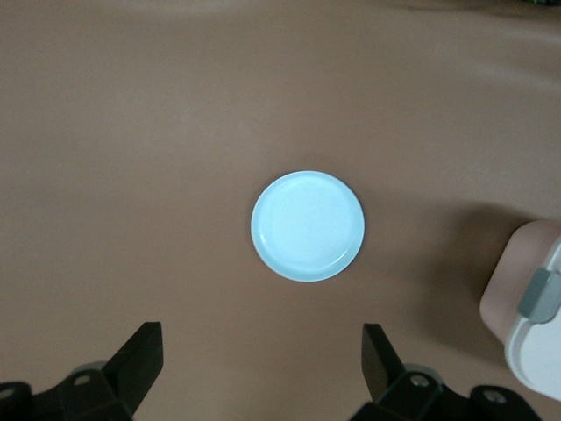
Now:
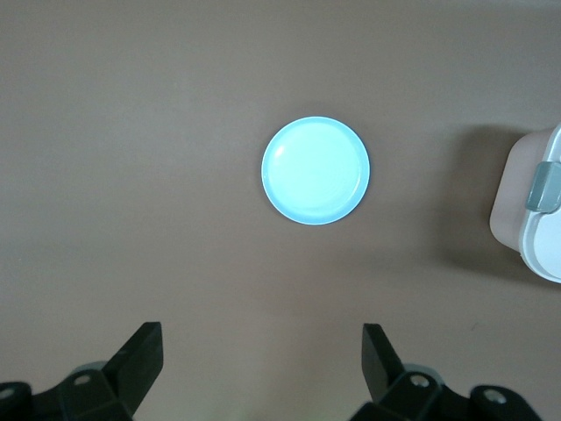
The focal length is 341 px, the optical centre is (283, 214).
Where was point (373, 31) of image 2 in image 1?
[387, 90]
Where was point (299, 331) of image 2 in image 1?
[270, 382]
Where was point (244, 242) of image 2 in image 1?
[225, 285]
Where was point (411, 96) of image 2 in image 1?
[417, 163]
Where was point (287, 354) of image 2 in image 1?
[254, 403]
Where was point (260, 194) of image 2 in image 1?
[247, 239]
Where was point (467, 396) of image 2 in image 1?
on the gripper
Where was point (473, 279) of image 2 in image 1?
[455, 357]
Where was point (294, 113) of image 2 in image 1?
[294, 164]
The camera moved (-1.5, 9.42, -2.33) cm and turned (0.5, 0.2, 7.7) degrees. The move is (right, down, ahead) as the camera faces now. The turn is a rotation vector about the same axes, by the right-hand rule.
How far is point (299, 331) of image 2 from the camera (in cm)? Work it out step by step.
Match in image 1: (270, 382)
Lens distortion: small
Without the rotation = (270, 382) rotated by (-0.5, -0.2, -7.7) degrees = (292, 386)
Disparity in y = 386 - 331 = 55 px
Pixels from centre = 386 - 214 = 172 px
Depth = (focal length * move down - pixels from centre * move ahead) / disparity = (341 * 9.42 - 172 * (-2.33)) / 55 = (3212.22 - (-400.76)) / 55 = 3612.98 / 55 = 65.7 cm
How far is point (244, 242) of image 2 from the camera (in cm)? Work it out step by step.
Match in image 1: (225, 285)
Lens distortion: small
Without the rotation = (225, 285) rotated by (-0.5, -0.2, -7.7) degrees = (234, 295)
Disparity in y = 295 - 242 = 53 px
Pixels from centre = 295 - 214 = 81 px
Depth = (focal length * move down - pixels from centre * move ahead) / disparity = (341 * 9.42 - 81 * (-2.33)) / 53 = (3212.22 - (-188.73)) / 53 = 3400.95 / 53 = 64.2 cm
